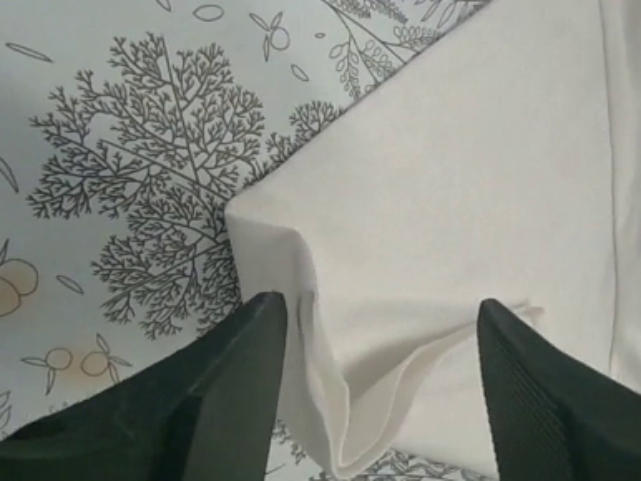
Q1. How far apart, point to point, are the point at 553,228 and the point at 387,282?
A: 0.053 m
B: 0.122 m
C: 0.035 m
D: 0.081 m
A1. D

Q2. How far apart, point to point, are the point at 44,110 and the point at 246,362?
A: 0.079 m
B: 0.037 m
A2. A

Q3. How far apart, point to point, are the point at 123,24 and the point at 341,291?
A: 0.099 m
B: 0.061 m
A3. A

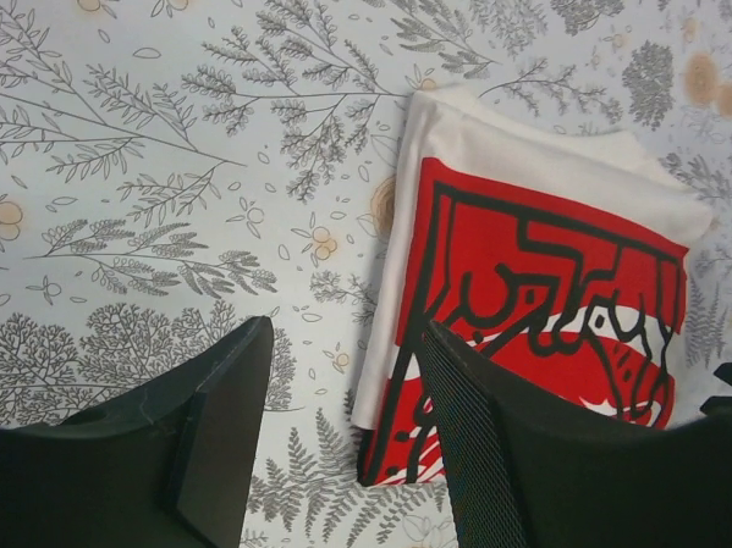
Q4. How far apart, point to point, are the point at 279,37 and the point at 320,522?
A: 0.268 m
B: 0.541 m
A4. A

Q5. How far apart, point to point, are the point at 683,256 and the point at 446,295?
A: 0.889 m
B: 0.445 m
C: 0.223 m
A5. C

Q6. How far apart, point to point, are the point at 485,388 and the point at 106,411?
A: 0.036 m
B: 0.020 m
C: 0.066 m
A6. C

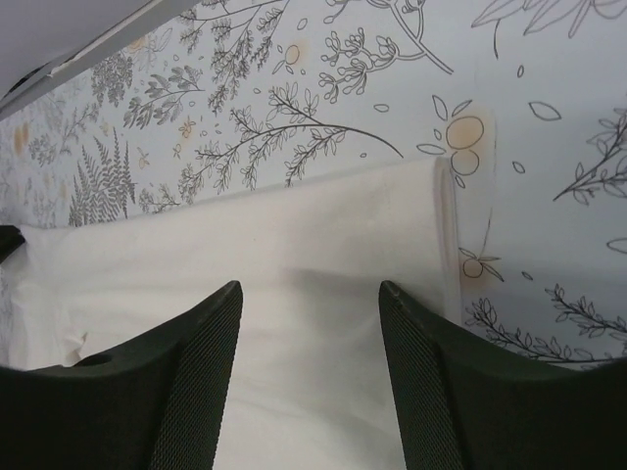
Q7. How far apart, point to point, are the point at 548,248 and the point at 188,67?
A: 0.316 m
B: 0.223 m
A7. B

Q8. How far apart, point to point, are the point at 437,149 and the point at 44,321?
A: 0.171 m
B: 0.293 m
C: 0.501 m
A8. C

Q9. How far apart, point to point, are the point at 609,378 and the point at 54,166?
A: 0.751 m
B: 0.336 m
C: 0.225 m
D: 0.503 m
A9. D

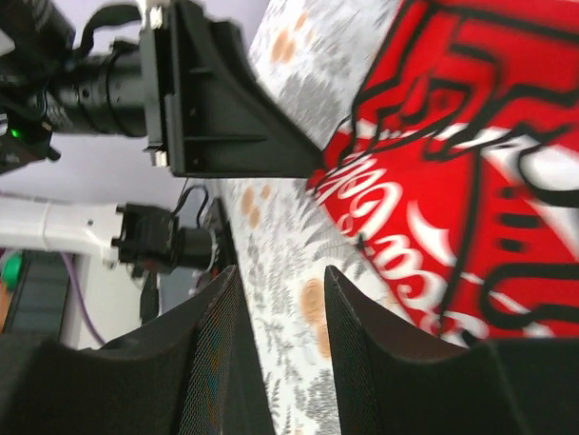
Q10. How far apart, point to point, are the point at 289,108 and the point at 376,162?
A: 1.028 m
B: 2.174 m
C: 0.230 m
D: 0.486 m
A10. C

Q11. How far apart, point to point, are the point at 244,346 and the point at 208,241?
A: 0.038 m
B: 0.169 m
C: 0.080 m
A11. B

Q12. How far apart, point to point, are the point at 48,130 and the point at 171,72?
A: 0.120 m
B: 0.223 m
C: 0.774 m
D: 0.416 m
A12. A

